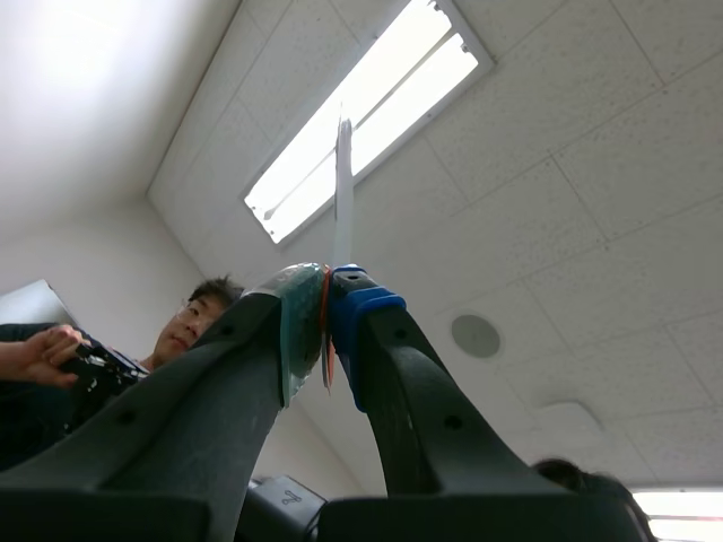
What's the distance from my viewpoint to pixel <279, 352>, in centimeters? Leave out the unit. 9.8
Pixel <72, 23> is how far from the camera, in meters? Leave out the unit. 1.227
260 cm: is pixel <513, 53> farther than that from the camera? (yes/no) No.
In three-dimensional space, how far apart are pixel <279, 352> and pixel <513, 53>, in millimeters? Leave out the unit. 1195
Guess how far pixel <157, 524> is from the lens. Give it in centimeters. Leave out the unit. 4.2
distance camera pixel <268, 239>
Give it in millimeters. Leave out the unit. 2034
